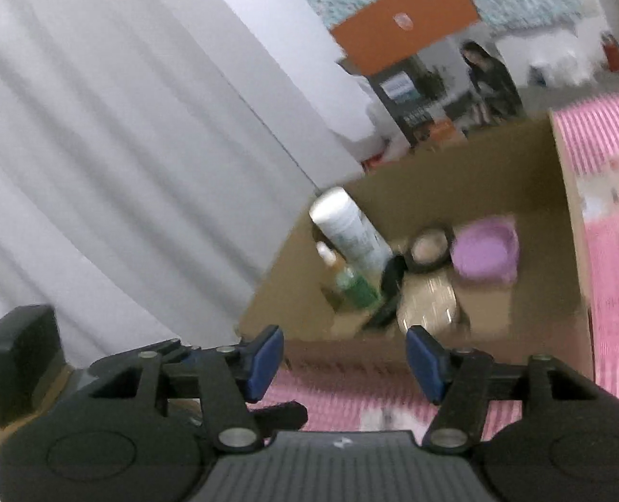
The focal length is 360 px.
### Is pixel (457, 2) or pixel (543, 450) the nearer one? Tell me briefly.
Going with pixel (543, 450).

### What's the depth of pixel (140, 180) in this frame in mm? Tell me briefly.
It's 1176 mm away.

### Less than 160 mm between the lens and pixel (544, 247)?
No

### Let me know the depth of pixel (232, 12). In mm, please. Tell me briefly.
Close to 1210 mm.

### what depth is pixel (560, 52) at
In mm, please. Tell me briefly.
About 1169 mm from the camera.

### Tell me the distance between the camera and pixel (136, 172). In mm, please. Tell me briefly.
Somewhere near 1166 mm.

